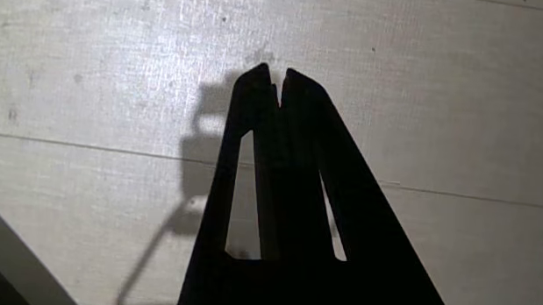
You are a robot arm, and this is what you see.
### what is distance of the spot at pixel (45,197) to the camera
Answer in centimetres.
approx. 54 centimeters

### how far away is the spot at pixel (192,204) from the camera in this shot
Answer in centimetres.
approx. 56 centimeters

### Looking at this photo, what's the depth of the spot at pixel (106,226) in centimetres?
approx. 55 centimeters

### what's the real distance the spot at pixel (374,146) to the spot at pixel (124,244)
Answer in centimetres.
approx. 26 centimeters

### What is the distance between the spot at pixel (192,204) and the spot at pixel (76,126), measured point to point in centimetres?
approx. 14 centimeters

